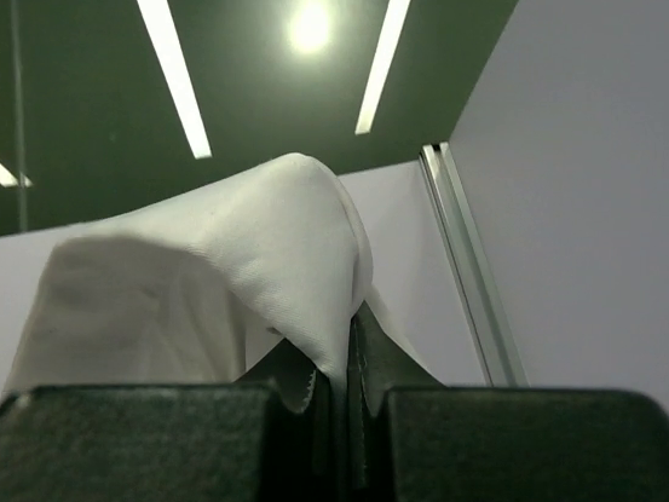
(1) distance camera the spot at pixel <264, 425>
In centimetres, please.
Solution: 3.4
(2) Would the spot at pixel <213, 313> be farther from the viewpoint than the spot at pixel <304, 394>? Answer yes or no.
Solution: yes
(3) What's the z-distance of the spot at pixel <139, 272> from the camera, in centimetres?
Solution: 14.3
